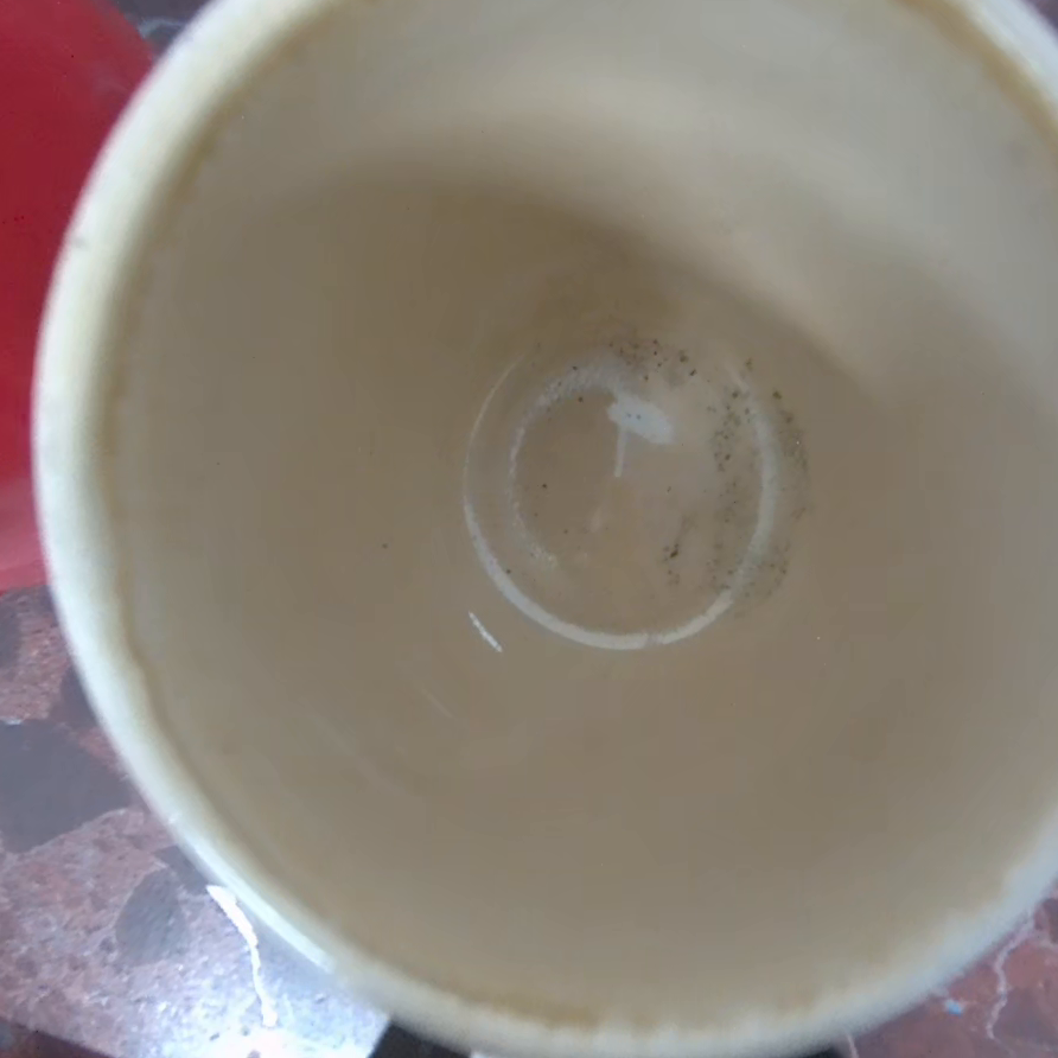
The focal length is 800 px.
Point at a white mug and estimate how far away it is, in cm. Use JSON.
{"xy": [625, 412], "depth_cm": 13.6}
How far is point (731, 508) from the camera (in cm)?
13.5
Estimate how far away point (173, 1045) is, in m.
0.151
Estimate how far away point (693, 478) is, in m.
0.136
